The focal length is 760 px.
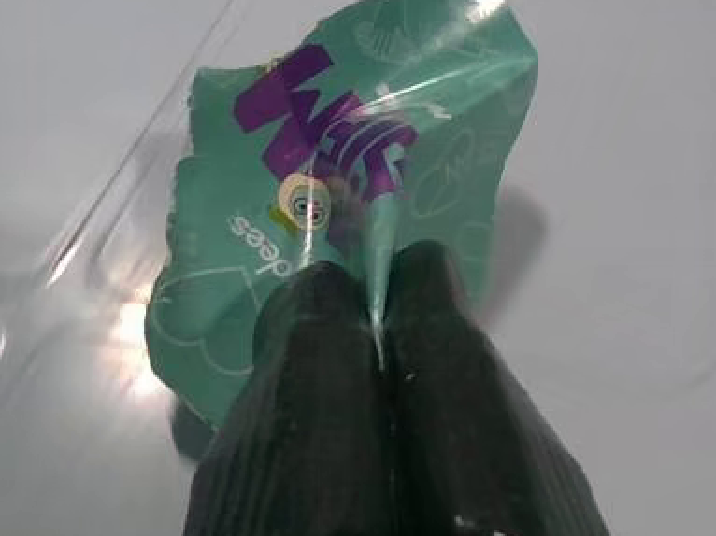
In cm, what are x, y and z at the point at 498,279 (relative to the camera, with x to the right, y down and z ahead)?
(2.4, 0.2, 13.2)

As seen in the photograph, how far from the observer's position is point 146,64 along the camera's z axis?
159 mm

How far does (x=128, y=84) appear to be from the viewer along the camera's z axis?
0.508 ft

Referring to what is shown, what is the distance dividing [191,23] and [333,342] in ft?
0.387

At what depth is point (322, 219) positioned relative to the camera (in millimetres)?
117

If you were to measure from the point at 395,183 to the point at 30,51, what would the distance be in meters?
0.096

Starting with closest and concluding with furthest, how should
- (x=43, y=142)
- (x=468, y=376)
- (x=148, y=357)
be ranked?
(x=468, y=376) < (x=148, y=357) < (x=43, y=142)

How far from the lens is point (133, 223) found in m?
0.135

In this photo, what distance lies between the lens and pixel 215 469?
6.6 centimetres

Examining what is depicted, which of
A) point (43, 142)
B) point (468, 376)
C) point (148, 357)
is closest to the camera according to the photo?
point (468, 376)

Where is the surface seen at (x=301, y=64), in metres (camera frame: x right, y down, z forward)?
(-0.010, -0.034, 0.126)

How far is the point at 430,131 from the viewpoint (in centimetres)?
11.9

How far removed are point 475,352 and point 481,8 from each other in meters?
0.072

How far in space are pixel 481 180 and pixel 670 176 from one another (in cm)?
4.5

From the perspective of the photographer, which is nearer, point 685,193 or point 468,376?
point 468,376

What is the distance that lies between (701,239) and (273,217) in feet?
0.257

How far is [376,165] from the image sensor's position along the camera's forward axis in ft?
0.372

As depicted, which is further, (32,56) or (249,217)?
(32,56)

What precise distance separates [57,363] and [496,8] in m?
0.093

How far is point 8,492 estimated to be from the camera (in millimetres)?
113

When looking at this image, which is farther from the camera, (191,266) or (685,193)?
(685,193)

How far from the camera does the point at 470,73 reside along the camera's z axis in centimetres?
12.2

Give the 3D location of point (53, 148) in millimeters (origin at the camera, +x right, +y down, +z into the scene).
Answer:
(-59, -23, 141)
